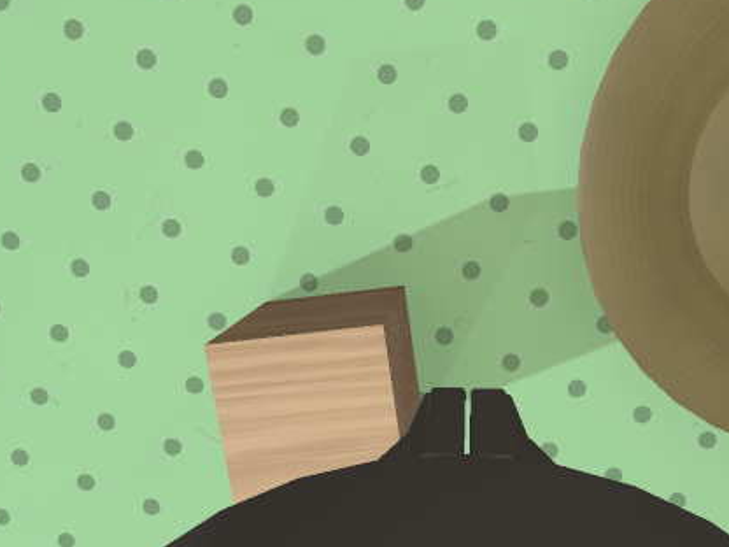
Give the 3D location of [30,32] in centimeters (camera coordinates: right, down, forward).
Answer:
(-11.3, -8.4, 23.1)

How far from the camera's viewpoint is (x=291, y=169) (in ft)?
0.73

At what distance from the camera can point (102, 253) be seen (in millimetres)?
243

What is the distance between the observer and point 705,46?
18.0 cm

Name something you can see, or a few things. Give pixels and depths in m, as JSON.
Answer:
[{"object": "block", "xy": [312, 386], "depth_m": 0.182}]

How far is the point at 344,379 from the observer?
0.590 feet

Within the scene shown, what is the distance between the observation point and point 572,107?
201mm

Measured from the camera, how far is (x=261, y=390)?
0.18 metres

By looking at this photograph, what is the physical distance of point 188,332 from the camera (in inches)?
9.56

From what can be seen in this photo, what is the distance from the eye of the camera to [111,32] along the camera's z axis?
22.6 cm
